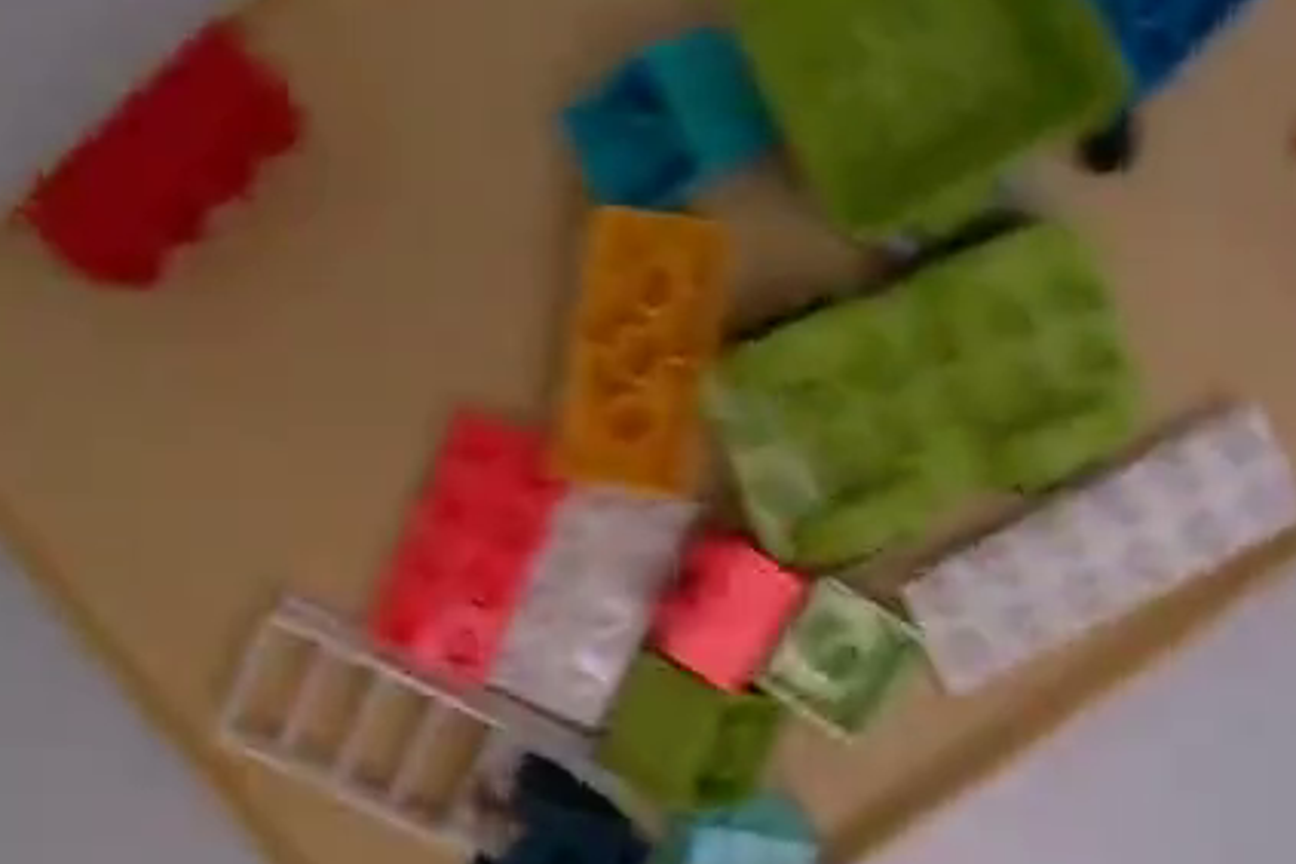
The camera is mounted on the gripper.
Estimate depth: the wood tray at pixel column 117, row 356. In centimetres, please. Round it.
Approximately 31 cm.
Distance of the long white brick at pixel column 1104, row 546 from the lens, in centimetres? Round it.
The camera is 30 cm from the long white brick at pixel column 1104, row 546.
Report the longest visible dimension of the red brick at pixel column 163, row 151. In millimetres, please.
close to 67 mm
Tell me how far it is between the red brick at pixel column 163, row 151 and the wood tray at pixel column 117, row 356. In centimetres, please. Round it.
Estimated: 6 cm.
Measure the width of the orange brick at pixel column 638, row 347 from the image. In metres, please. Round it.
Roughly 0.03 m.
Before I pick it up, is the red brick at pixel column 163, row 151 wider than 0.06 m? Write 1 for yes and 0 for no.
0
